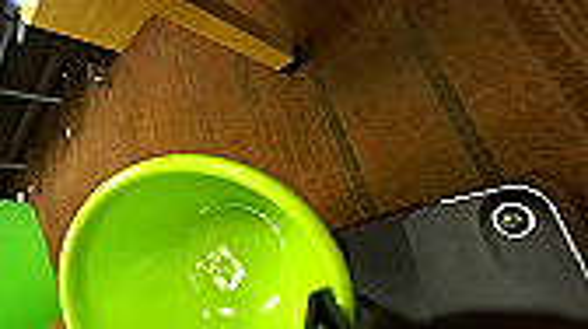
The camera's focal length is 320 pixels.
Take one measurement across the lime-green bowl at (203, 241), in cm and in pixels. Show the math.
Real size ≈ 13.1 cm
Endpoints: (68, 241), (330, 241)
Apparent size = 330 - 68 = 262 px
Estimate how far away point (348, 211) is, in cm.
99.2
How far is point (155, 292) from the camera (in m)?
0.172
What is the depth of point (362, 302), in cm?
12.6
